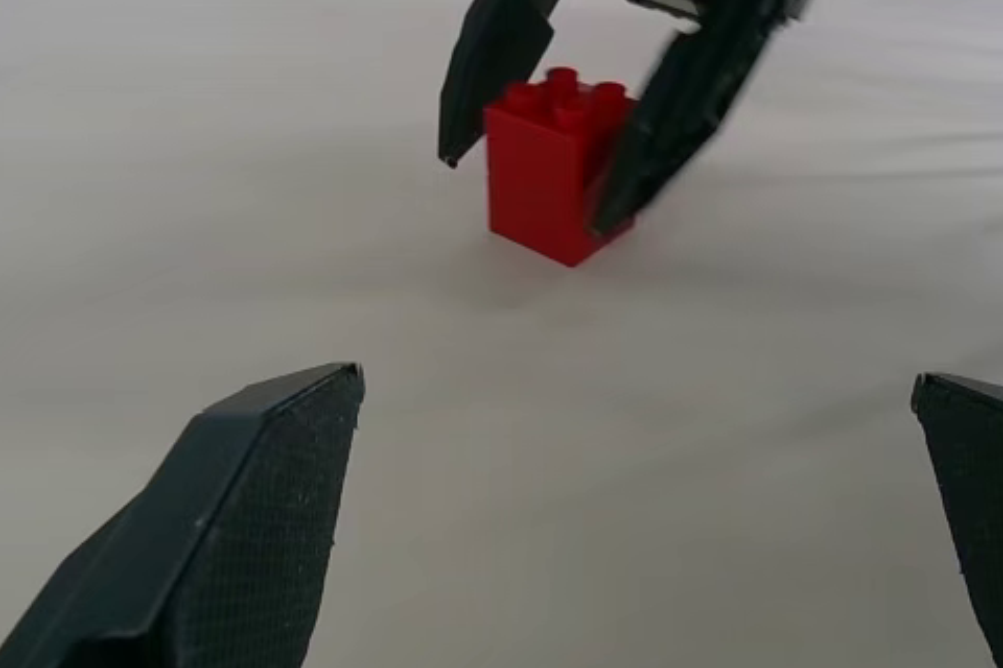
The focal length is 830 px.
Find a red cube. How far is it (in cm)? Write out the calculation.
Location: (552, 132)
Opposite edges: (557, 259), (560, 69)
Size in pixels = sqrt((560 - 557)^2 + (259 - 69)^2) = 190 px
Real size ≈ 5.1 cm
Depth = focal length * real size / size in pixels = 830 * 5.1 / 190 = 22.3 cm
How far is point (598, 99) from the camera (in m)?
0.219
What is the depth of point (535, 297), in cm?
21.6
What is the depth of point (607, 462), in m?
0.174
